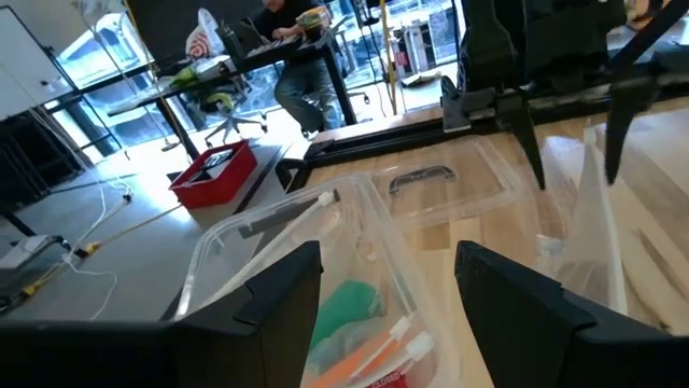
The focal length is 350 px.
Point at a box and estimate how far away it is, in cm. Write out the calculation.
Location: (213, 192)
Edge pixels: (186, 206), (248, 144)
Apparent span = sqrt((248 - 186)^2 + (206 - 144)^2) = 88 px
Physical span ≈ 67.9 cm
Depth = focal length * physical span / apparent span = 350 * 67.9 / 88 = 270.1 cm
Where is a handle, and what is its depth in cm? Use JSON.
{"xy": [434, 171], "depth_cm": 60.0}
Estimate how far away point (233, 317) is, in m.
0.060
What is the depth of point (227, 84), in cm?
330.5
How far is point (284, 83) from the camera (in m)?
2.702
